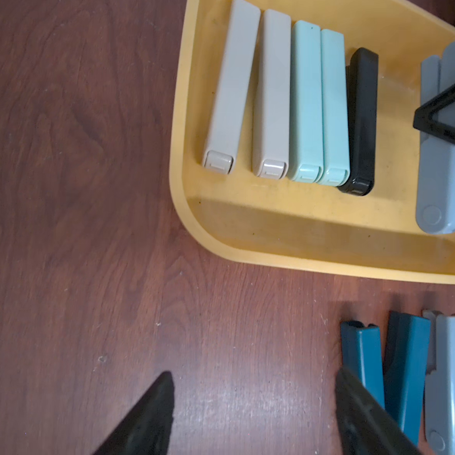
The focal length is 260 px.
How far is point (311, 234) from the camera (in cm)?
26.6
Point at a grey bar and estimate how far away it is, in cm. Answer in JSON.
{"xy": [443, 184], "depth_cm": 21.1}
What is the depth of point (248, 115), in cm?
25.4
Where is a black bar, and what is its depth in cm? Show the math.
Position in the image: (362, 120)
Opposite edges: (355, 195), (366, 49)
Size in pixels = √((366 - 355)² + (195 - 49)²) = 146 px
Actual size ≈ 14.6 cm
Distance = focal length × actual size / size in pixels = 260 × 14.6 / 146 = 26.0 cm
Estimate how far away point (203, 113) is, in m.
0.23
